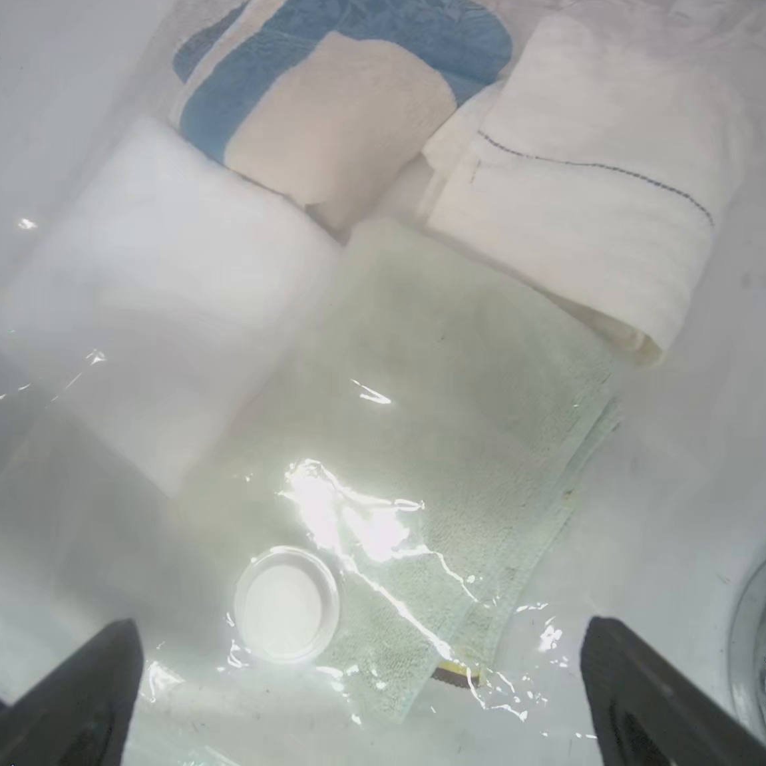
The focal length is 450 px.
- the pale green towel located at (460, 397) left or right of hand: Right
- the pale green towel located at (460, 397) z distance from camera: 236 millimetres
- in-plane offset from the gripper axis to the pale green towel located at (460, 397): 69 millimetres to the right, 28 millimetres down
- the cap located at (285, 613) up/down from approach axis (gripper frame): 113 millimetres down
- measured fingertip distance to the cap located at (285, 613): 146 millimetres
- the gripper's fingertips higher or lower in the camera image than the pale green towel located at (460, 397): Lower
